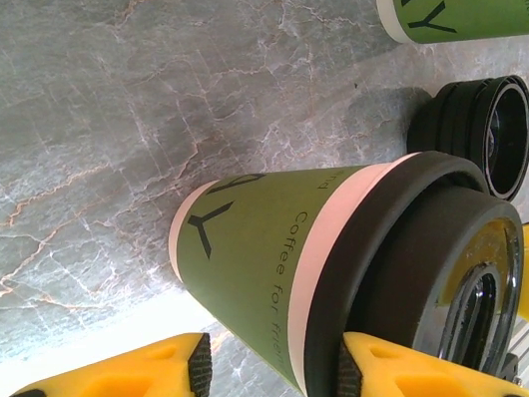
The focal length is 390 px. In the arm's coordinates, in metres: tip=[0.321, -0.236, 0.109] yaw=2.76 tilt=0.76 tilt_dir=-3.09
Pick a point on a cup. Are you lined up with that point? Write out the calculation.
Cup: at (251, 254)
Spot straight below the gripper: (122, 260)
Offset right in the image ≈ 0.012 m
Offset up in the image ≈ 0.017 m
Image right, in the arm's axes = (cos(yaw), sin(yaw)) = (cos(2.76), sin(2.76)) = (-0.928, 0.372)
Image up, in the arm's axes = (-sin(yaw), cos(yaw)) = (-0.372, -0.928)
Move = offset right · image right + offset up · image up = 0.012 · (-0.928, 0.372) + 0.017 · (-0.372, -0.928) = (-0.017, -0.011) m
New position = tip + move = (0.321, -0.236) + (-0.017, -0.011) = (0.304, -0.247) m
Distance to move = √((-0.017)² + (-0.011)²) = 0.02025 m
Lined up (within 0.02 m)? 0.02025 ≥ 0.02, so no
